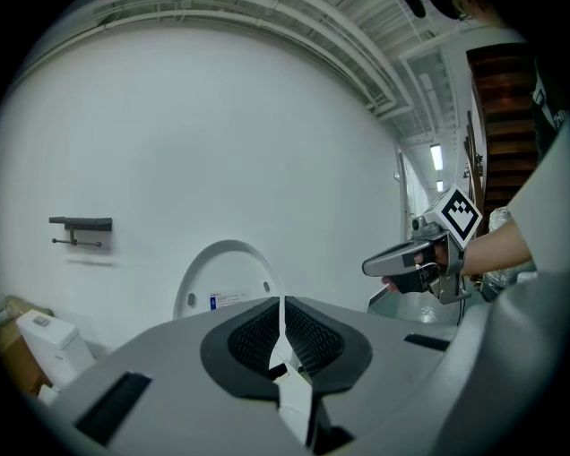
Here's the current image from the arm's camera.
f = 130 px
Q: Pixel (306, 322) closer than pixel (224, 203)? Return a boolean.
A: true
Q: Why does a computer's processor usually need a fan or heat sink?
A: It gives off heat as it works and must be kept cool to run properly.
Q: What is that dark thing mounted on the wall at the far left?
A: a small shelf with a bar below
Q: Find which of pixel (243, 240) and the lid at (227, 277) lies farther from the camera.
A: pixel (243, 240)
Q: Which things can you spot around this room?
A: wall shelf, raised oval lid, handheld gripper, ceiling pipes, white bin-like container
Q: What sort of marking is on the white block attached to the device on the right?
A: a black and white square code
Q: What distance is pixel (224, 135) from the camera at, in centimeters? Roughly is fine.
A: 49 centimeters
